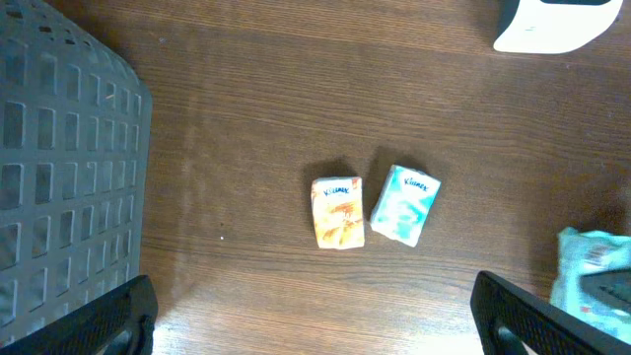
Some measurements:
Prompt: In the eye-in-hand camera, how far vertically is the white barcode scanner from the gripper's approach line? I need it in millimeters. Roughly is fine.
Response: Roughly 70 mm up.

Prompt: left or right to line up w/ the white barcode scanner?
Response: Right, judging by the image.

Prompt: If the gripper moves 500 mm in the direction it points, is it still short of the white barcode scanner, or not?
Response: no

